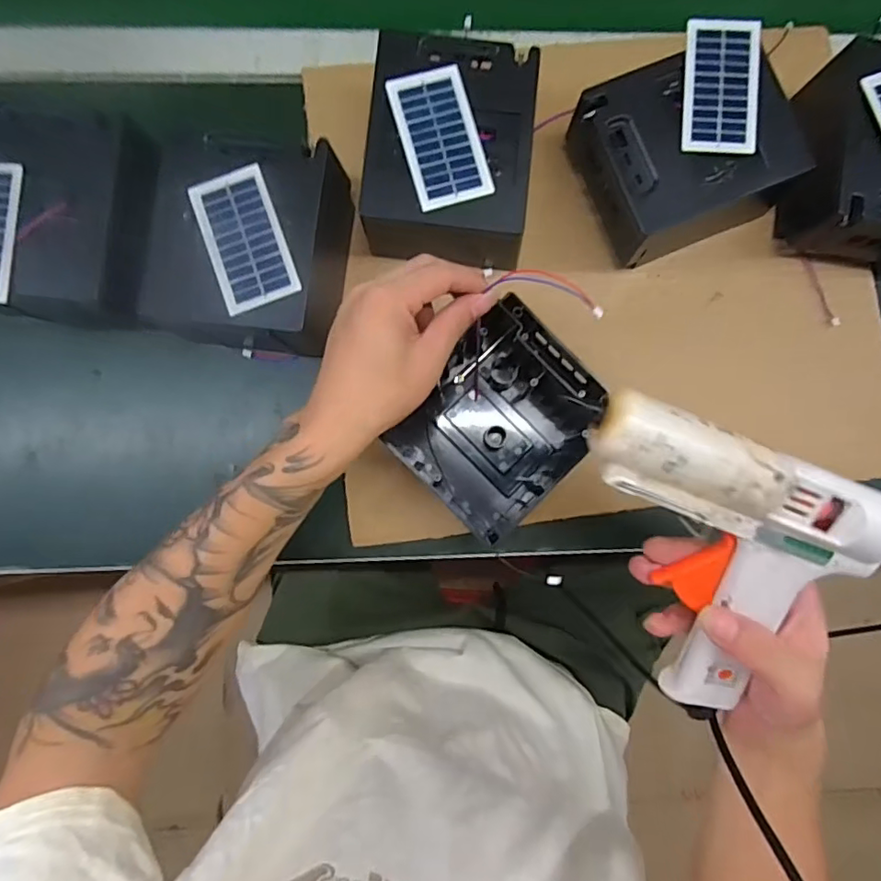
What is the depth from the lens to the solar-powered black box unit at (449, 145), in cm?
42.2
